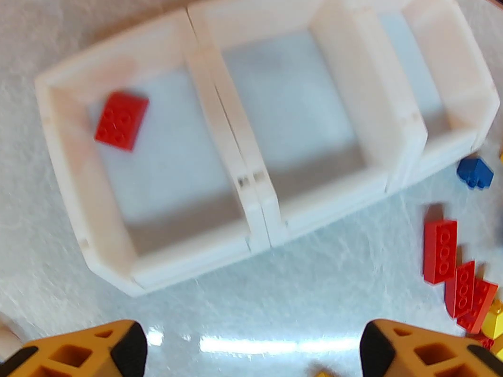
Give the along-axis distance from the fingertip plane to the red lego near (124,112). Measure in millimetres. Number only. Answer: 183
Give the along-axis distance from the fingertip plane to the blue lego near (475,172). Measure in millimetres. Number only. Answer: 163
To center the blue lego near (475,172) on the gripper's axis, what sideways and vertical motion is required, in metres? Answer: 0.25 to the right and 0.03 down
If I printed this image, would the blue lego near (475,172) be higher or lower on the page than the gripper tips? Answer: higher
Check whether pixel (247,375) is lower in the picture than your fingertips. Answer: yes
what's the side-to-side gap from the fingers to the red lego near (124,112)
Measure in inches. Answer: 3 to the left
